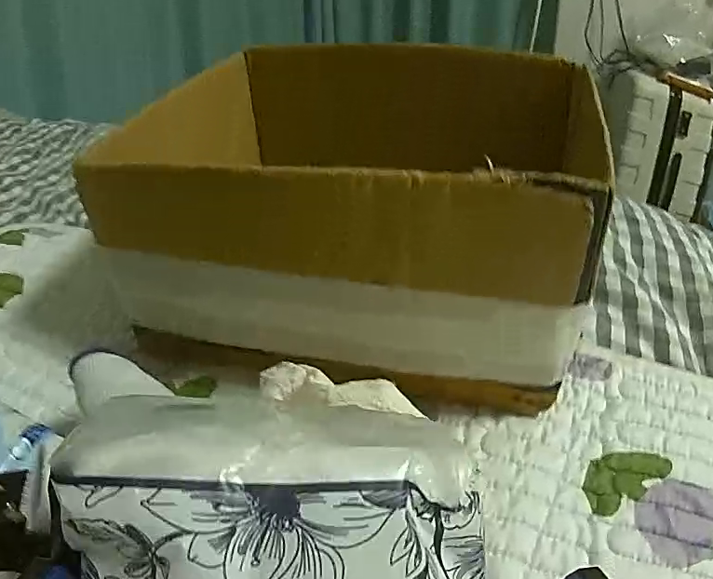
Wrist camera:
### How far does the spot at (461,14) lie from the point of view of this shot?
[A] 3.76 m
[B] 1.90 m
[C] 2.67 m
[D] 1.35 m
[B] 1.90 m

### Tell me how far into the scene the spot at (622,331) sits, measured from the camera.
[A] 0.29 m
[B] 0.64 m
[A] 0.29 m

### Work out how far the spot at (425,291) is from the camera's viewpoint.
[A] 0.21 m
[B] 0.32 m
[A] 0.21 m

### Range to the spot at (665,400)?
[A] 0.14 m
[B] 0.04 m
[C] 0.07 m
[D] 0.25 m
[D] 0.25 m

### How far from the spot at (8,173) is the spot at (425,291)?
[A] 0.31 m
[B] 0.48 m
[B] 0.48 m

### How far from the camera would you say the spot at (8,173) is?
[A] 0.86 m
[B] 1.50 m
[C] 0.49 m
[C] 0.49 m

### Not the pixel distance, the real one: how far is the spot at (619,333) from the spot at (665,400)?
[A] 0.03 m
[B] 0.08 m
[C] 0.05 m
[C] 0.05 m

